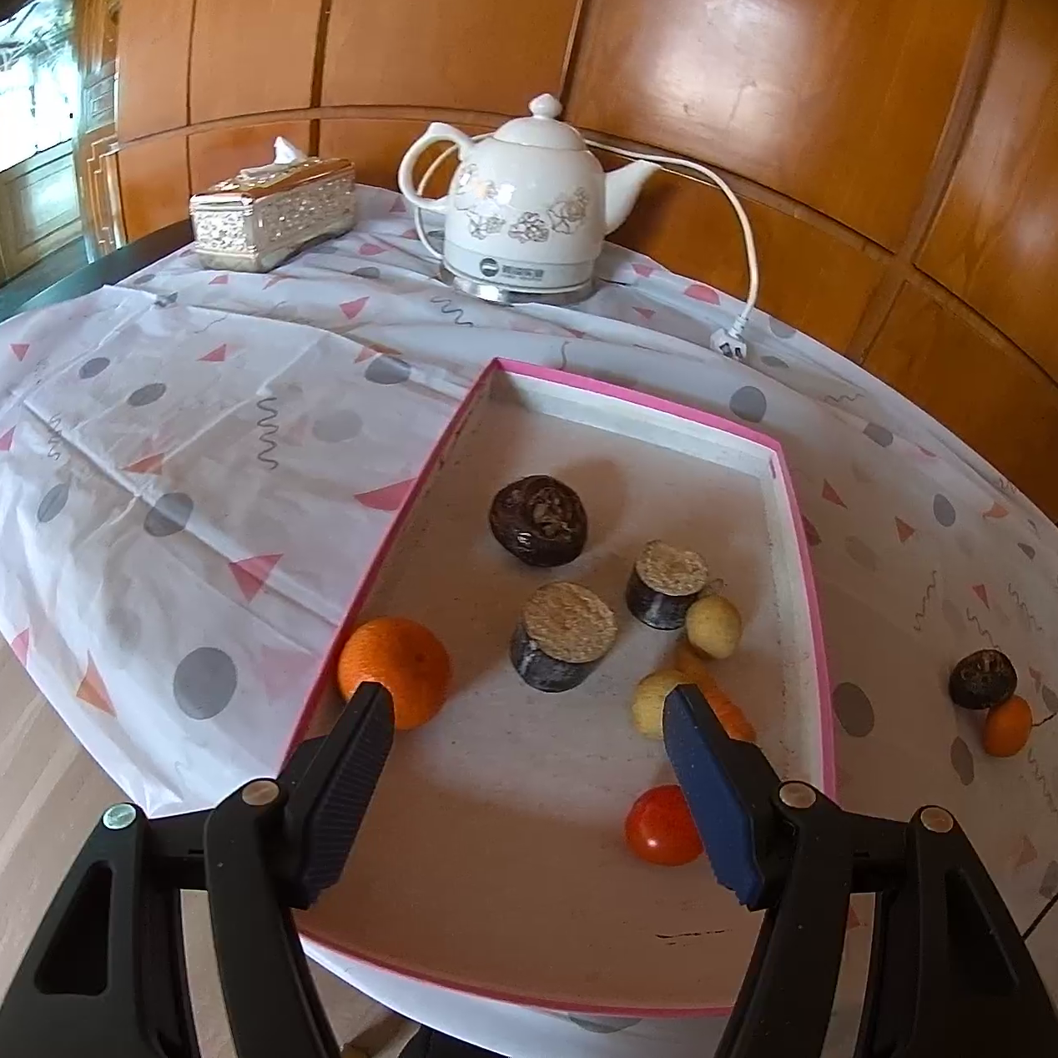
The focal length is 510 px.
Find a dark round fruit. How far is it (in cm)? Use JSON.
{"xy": [540, 521], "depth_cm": 21.5}
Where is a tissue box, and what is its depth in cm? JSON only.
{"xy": [273, 212], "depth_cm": 38.1}
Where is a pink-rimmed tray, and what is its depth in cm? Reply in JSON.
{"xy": [405, 526], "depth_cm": 20.8}
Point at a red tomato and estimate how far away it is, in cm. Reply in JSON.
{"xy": [661, 825], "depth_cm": 14.4}
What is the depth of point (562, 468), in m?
0.273
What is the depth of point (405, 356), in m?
0.326
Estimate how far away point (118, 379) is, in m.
0.284
